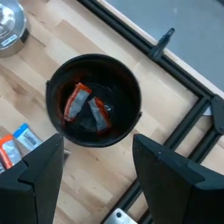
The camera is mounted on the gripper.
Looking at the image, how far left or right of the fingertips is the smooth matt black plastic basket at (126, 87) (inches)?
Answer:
2.5 in to the right to line up with the smooth matt black plastic basket at (126, 87).
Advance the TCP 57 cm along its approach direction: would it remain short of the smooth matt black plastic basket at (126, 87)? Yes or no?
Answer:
no
